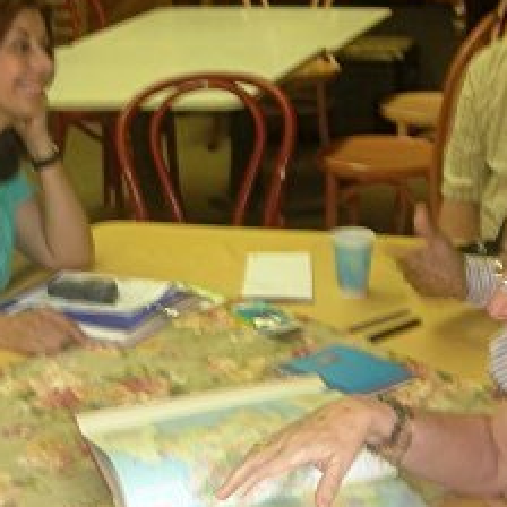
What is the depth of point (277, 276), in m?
2.197
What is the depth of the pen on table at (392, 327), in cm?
198.6
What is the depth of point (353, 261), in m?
2.117
